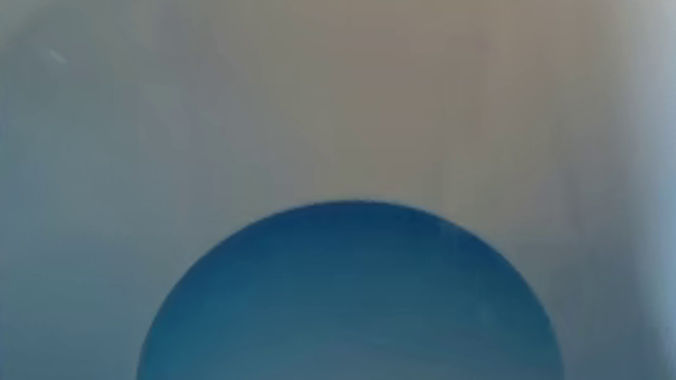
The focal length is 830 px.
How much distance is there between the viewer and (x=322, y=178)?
0.08 m

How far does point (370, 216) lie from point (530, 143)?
0.02 metres

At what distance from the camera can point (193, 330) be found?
83 mm

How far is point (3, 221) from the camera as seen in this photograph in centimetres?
8.1

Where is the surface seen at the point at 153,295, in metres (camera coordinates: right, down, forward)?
(-0.019, 0.011, 0.083)

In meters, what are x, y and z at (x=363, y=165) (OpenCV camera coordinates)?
(0.002, -0.002, 0.081)

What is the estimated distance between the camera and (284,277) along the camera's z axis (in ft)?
0.27

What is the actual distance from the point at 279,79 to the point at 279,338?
2.6 cm

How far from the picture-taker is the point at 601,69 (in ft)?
0.26

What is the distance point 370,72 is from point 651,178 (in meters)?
0.03

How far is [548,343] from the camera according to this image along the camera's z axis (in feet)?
0.28

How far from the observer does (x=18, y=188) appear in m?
0.08

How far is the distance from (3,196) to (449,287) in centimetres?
4.5

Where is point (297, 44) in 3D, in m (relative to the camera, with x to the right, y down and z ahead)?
(-0.004, -0.013, 0.079)

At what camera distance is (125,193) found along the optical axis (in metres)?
0.08

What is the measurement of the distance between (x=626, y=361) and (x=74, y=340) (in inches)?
2.27

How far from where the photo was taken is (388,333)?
84 mm
